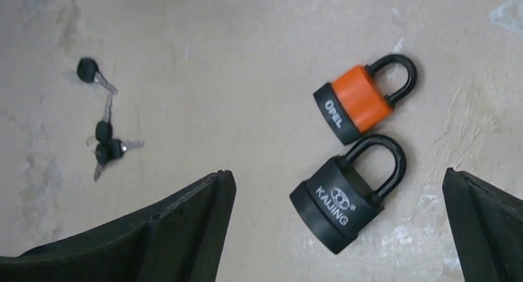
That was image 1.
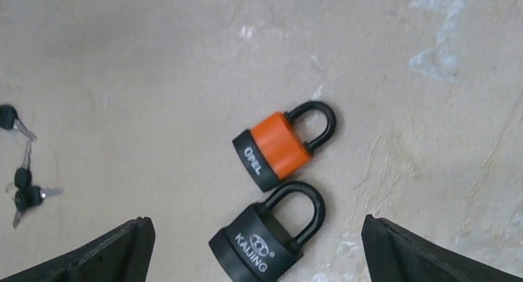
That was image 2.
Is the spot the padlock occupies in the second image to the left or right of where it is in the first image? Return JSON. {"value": "left"}
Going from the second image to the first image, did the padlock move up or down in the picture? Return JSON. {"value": "up"}
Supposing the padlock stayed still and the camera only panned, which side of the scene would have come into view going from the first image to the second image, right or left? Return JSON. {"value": "right"}
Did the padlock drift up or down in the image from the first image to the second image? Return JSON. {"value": "down"}
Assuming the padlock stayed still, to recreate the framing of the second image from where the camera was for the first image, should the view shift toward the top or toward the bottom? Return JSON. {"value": "toward the top"}
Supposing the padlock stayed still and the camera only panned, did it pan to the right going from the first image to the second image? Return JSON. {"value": "yes"}
